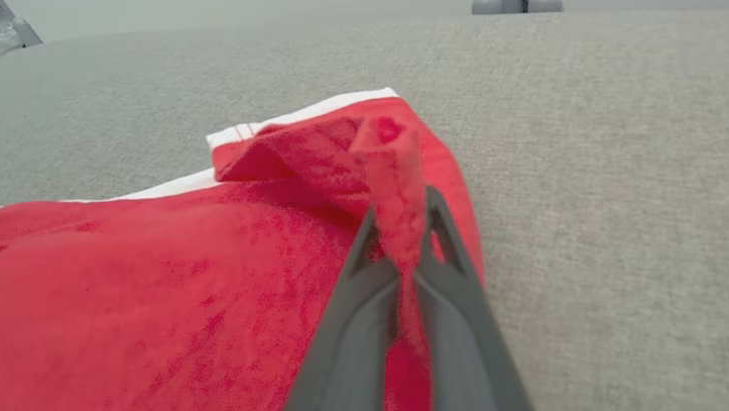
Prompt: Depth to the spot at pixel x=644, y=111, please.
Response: 0.197 m.

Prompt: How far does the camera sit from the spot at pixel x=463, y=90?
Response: 0.241 m.

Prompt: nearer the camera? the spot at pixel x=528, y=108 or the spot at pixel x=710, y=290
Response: The spot at pixel x=710, y=290.

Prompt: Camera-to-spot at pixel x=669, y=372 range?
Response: 0.125 m.

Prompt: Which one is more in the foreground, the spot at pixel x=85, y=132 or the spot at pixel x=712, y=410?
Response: The spot at pixel x=712, y=410.

